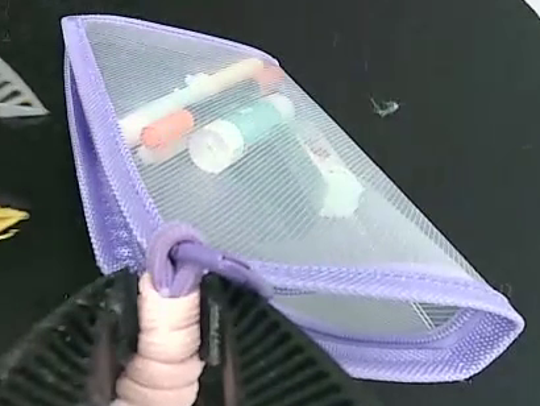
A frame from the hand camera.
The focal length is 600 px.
> Report the depth difference of the spot at pixel [436, 30] with respect to the spot at pixel [38, 297]. A rough figure will do. Use a full sentence.
How much farther the spot at pixel [436, 30] is than the spot at pixel [38, 297] from the camera: 15 cm.
> Say whether the spot at pixel [58, 53] is located less than 60 cm from the camera that shot this.
Yep.
> Find the distance between the spot at pixel [307, 87] and the camera. A rough figure will do. Use a full sentence.
Along the camera's viewing axis, the spot at pixel [307, 87] is 36 cm out.
> camera to the spot at pixel [192, 42] distance pls
A rough figure will do. Use a full sentence.
The distance between the lens and the spot at pixel [192, 42] is 32 cm.
> Determine whether the spot at pixel [511, 264] is located at a distance greater than 20 cm from the camera.
Yep.
